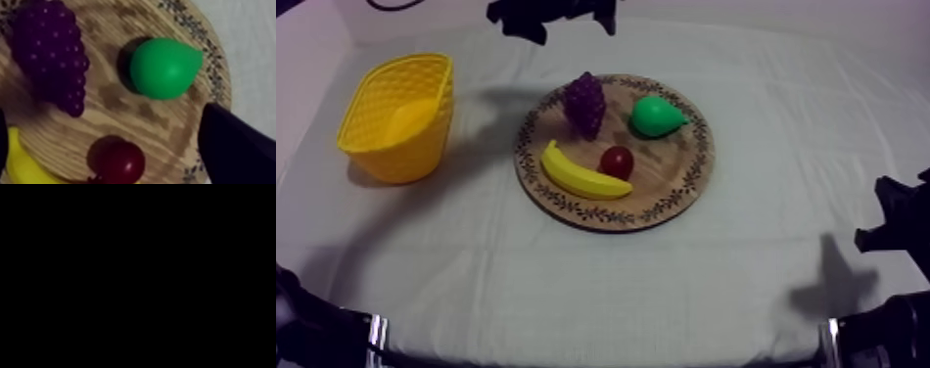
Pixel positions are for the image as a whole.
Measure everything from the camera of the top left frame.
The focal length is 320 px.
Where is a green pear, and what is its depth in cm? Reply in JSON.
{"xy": [165, 67], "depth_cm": 30.9}
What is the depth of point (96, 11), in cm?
35.3
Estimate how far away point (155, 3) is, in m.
0.364
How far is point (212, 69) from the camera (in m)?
0.375
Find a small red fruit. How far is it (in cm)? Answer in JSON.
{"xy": [119, 161], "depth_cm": 30.5}
